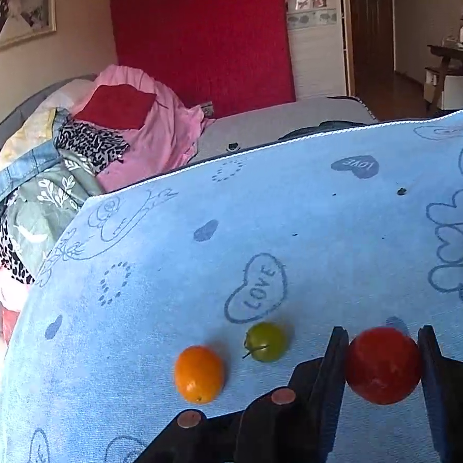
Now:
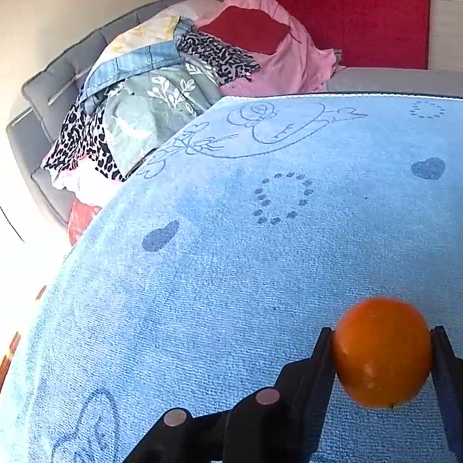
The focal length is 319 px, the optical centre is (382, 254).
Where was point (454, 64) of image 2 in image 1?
[321, 88]
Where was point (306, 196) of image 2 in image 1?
[126, 278]
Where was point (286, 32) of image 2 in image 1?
[152, 100]
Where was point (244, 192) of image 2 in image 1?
[95, 284]
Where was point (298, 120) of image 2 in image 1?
[130, 213]
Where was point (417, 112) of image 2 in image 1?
[217, 176]
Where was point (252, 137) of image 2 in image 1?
[100, 238]
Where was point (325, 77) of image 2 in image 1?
[196, 135]
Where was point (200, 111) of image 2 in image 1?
[83, 205]
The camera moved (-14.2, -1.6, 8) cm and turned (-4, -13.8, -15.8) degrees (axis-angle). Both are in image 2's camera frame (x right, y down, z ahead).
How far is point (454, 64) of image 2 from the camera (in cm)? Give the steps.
In image 1: (321, 88)
Lens distortion: too large to triangulate
Depth ≈ 275.4 cm
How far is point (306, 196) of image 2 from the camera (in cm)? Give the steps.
In image 1: (126, 278)
Lens distortion: too large to triangulate
Depth ≈ 24.1 cm
